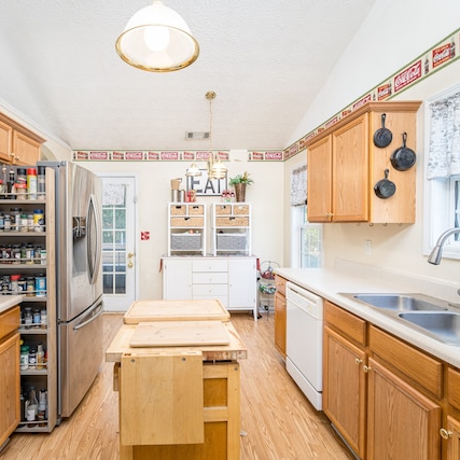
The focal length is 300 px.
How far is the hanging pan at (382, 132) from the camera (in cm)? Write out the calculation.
Endpoints: (386, 115), (375, 146)
True size ≈ 22.6 cm
Apparent size = sqrt((386 - 375)^2 + (146 - 115)^2) = 33 px
Distance from the camera = focal length * true size / apparent size = 300 * 22.6 / 33 = 205.5 cm
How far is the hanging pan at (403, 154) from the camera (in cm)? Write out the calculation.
Endpoints: (407, 135), (391, 166)
True size ≈ 23.6 cm
Apparent size = sqrt((407 - 391)^2 + (166 - 135)^2) = 35 px
Distance from the camera = focal length * true size / apparent size = 300 * 23.6 / 35 = 202.3 cm
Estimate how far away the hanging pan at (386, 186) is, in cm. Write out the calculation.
Endpoints: (389, 170), (374, 192)
True size ≈ 18.8 cm
Apparent size = sqrt((389 - 374)^2 + (192 - 170)^2) = 27 px
Distance from the camera = focal length * true size / apparent size = 300 * 18.8 / 27 = 208.9 cm
